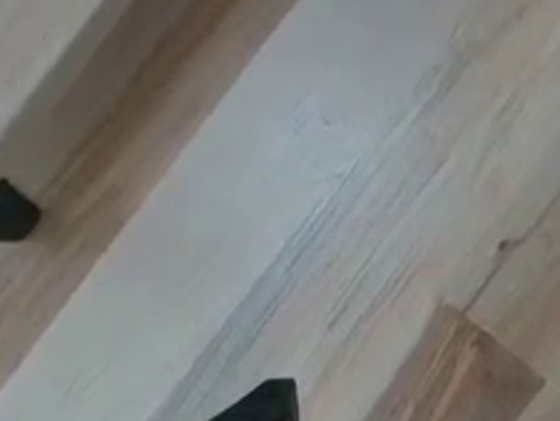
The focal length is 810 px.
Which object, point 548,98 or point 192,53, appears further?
point 192,53

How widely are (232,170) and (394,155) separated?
50 mm

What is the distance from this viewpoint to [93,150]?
0.869 feet

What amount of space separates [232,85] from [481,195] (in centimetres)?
8.4

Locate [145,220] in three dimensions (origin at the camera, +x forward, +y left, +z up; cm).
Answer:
(26.0, 4.1, -0.4)

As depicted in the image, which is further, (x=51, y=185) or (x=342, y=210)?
(x=51, y=185)

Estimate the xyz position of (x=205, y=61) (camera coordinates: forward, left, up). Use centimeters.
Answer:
(25.8, 2.2, 4.6)

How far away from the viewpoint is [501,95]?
0.781ft

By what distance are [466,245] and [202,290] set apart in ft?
0.27

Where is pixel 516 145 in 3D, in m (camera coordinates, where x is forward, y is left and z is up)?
(0.236, -0.071, 0.019)

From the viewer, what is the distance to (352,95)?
248mm

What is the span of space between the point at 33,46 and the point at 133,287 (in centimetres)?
7.9

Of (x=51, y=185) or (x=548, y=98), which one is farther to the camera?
(x=51, y=185)

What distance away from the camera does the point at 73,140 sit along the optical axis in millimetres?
266

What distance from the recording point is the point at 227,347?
0.25 m

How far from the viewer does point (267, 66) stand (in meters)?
0.25

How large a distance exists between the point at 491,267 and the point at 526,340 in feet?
0.08

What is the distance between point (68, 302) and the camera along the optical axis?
264mm

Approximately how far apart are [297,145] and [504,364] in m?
0.09

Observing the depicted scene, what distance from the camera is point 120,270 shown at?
0.856 feet

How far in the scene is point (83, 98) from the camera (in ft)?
0.87
